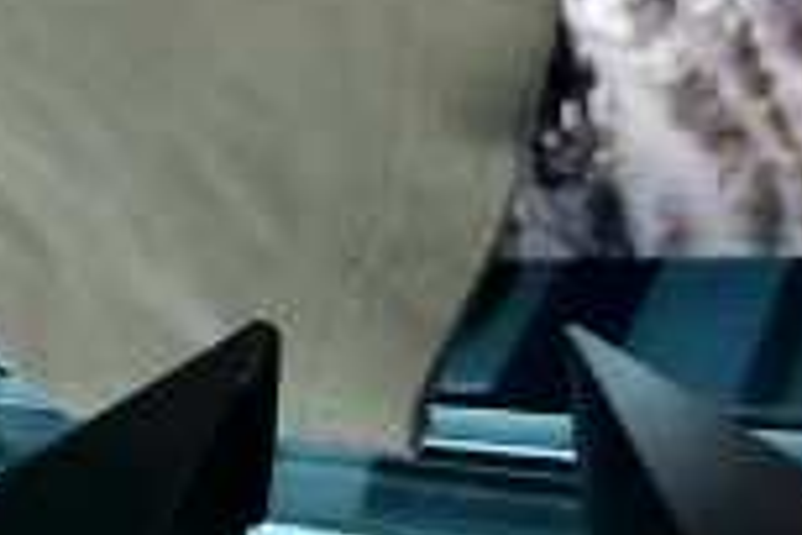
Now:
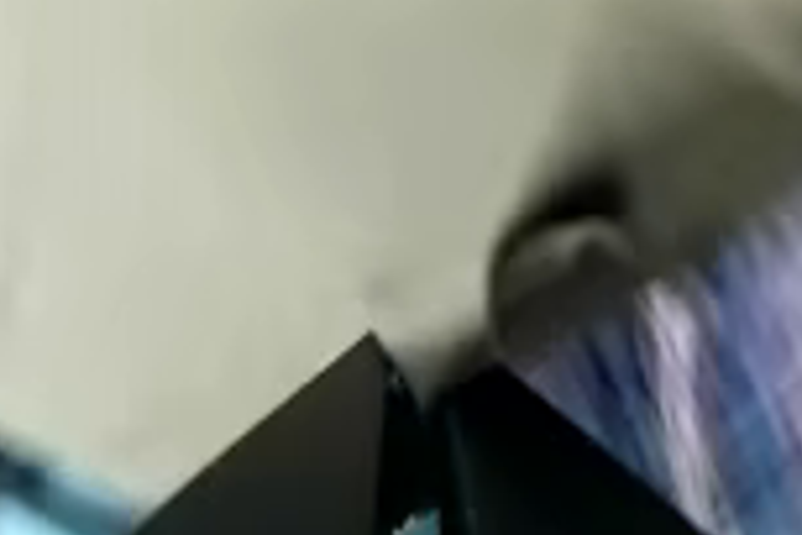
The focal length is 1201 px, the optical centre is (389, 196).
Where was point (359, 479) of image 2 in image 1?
on the gripper
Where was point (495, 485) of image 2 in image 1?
on the gripper
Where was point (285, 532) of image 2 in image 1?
on the gripper
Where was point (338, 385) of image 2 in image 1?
on the gripper
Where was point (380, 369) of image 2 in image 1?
on the gripper
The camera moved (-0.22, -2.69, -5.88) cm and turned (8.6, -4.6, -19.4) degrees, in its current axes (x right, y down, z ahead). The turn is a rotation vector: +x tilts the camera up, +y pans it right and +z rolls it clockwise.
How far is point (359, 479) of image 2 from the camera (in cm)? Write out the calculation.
Same point in image 1: it moves with the camera, so can't triangulate
Depth ≈ 12.0 cm
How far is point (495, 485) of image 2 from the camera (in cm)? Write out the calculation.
Same point in image 1: it moves with the camera, so can't triangulate
Depth ≈ 11.5 cm
